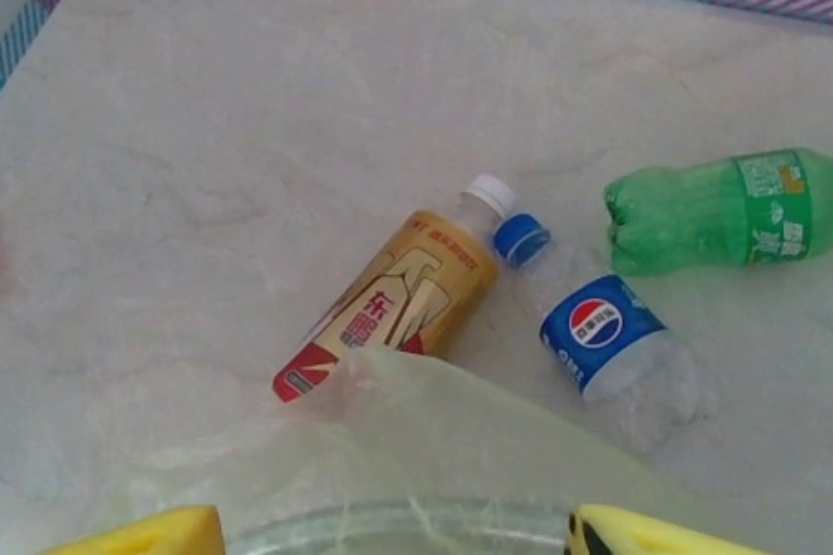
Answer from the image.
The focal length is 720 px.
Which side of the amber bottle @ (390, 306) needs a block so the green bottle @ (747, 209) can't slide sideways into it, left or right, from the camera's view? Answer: right
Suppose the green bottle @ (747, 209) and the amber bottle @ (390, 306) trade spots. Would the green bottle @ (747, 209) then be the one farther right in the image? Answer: no
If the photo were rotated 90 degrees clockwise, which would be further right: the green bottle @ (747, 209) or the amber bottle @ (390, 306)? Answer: the green bottle
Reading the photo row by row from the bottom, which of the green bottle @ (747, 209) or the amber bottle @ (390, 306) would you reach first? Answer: the amber bottle
